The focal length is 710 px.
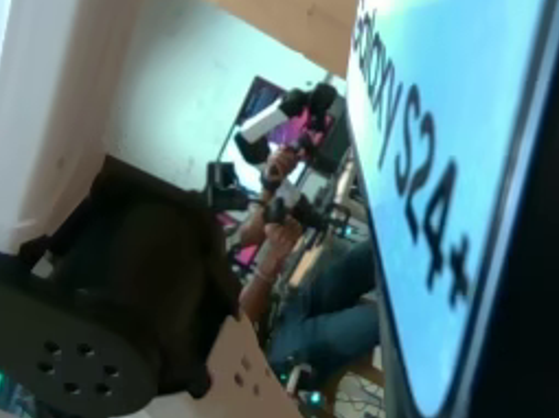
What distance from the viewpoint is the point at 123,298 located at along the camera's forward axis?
1.014 ft

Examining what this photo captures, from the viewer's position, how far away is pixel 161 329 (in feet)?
1.033

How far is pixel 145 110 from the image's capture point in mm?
3913

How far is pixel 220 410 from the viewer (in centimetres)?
34.9

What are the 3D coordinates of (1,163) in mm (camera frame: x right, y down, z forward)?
(-97, -17, 280)

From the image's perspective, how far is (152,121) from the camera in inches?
154.76

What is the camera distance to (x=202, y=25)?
142.53 inches

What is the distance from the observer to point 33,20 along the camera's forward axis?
0.245m

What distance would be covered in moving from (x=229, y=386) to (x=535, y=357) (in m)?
0.327

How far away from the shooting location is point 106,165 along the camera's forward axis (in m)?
0.348

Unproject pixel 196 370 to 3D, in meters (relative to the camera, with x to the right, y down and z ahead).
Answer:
(-0.035, 0.073, 0.334)

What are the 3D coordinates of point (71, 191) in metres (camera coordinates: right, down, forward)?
(-0.080, -0.007, 0.306)

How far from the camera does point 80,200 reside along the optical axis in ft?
1.055
